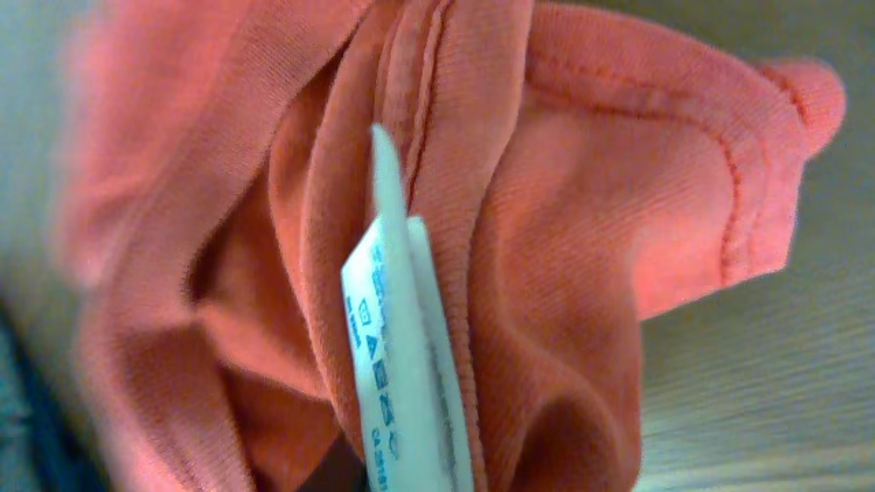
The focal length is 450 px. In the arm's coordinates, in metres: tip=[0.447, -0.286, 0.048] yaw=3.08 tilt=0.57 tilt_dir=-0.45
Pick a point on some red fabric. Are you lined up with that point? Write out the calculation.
Red fabric: at (606, 149)
Going straight down, the gripper lands at: (518, 322)
Error right in the picture ≈ 0.022 m
Error up in the picture ≈ 0.053 m
Picture right, in the arm's axes = (cos(yaw), sin(yaw)) = (cos(3.08), sin(3.08)) = (-0.998, 0.062)
Picture up, in the arm's axes = (-sin(yaw), cos(yaw)) = (-0.062, -0.998)
Move = error right × picture right + error up × picture up = 0.022 × (-0.998, 0.062) + 0.053 × (-0.062, -0.998) = (-0.025, -0.052) m
Goal = tip + move = (0.447, -0.286) + (-0.025, -0.052) = (0.422, -0.338) m
Distance to move = √((-0.025)² + (-0.052)²) = 0.058 m
Lined up (within 0.02 m)? 0.058 ≥ 0.02, so no
